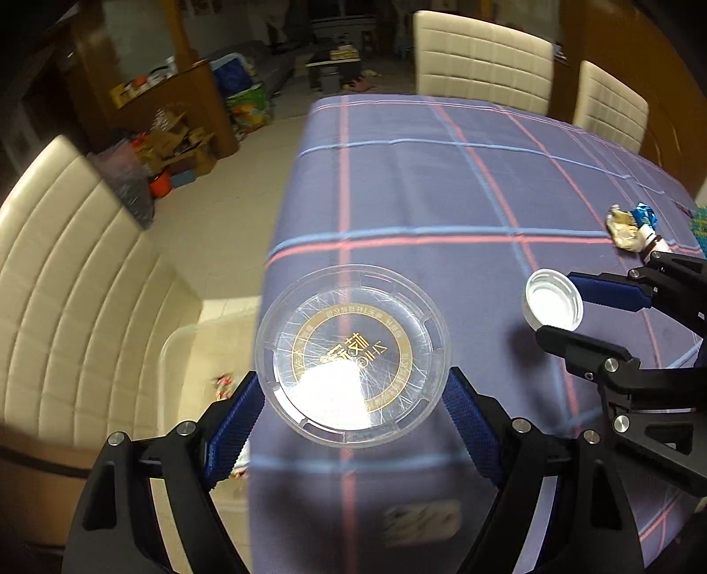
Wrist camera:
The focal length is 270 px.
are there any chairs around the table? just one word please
yes
Give the depth of the spot at (137, 212) relative to the camera. Answer in a sentence.
The z-distance from the camera to the spot at (137, 212) is 1.422 meters.
Okay, the spot at (468, 417) versus the spot at (218, 381): which one's closer to the camera? Answer in a sentence.
Between the spot at (468, 417) and the spot at (218, 381), the lens is nearest to the spot at (468, 417).
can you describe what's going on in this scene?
two black grippers with blue pads are working over a dining table, one holding a clear plastic lid with gold printing and the other holding a small white cap. the table has a bluish-purple plaid cloth and cream padded chairs around it. behind it is a dim, cluttered room with bags and boxes on the floor.
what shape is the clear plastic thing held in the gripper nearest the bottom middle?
it's round, like a flat disc.
The spot at (468, 417) from the tablecloth located at (442, 186), distance? Answer in a sentence.
The 3D distance between the spot at (468, 417) and the tablecloth located at (442, 186) comes to 0.234 meters.
The tablecloth located at (442, 186) is how far from the camera? Answer in a sentence.
Along the camera's viewing axis, the tablecloth located at (442, 186) is 0.250 meters out.
